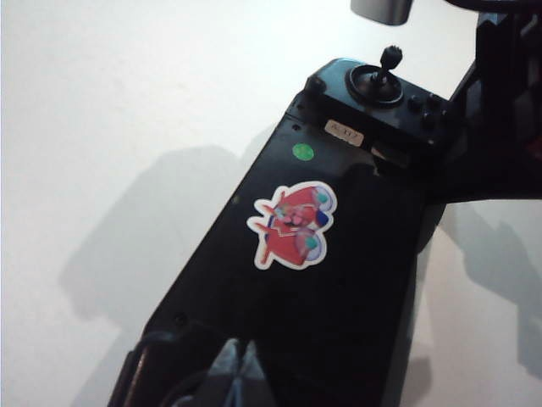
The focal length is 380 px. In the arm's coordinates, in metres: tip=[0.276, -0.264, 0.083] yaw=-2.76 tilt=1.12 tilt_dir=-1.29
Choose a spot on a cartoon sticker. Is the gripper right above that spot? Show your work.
Cartoon sticker: at (294, 222)
Where the gripper would land: (216, 395)
Error right in the image ~ 0.021 m
Error up in the image ~ 0.061 m
Image right, in the arm's axes = (cos(yaw), sin(yaw)) = (cos(-2.76), sin(-2.76)) = (-0.928, -0.372)
Image up, in the arm's axes = (-sin(yaw), cos(yaw)) = (0.372, -0.928)
Move = error right * image right + error up * image up = 0.021 * (-0.928, -0.372) + 0.061 * (0.372, -0.928) = (0.003, -0.064) m
New position = tip + move = (0.276, -0.264) + (0.003, -0.064) = (0.279, -0.328) m
Length of the move = sqrt(0.003**2 + (-0.064)**2) = 0.064 m
Lined up (within 0.02 m)? 0.064 >= 0.02, so no
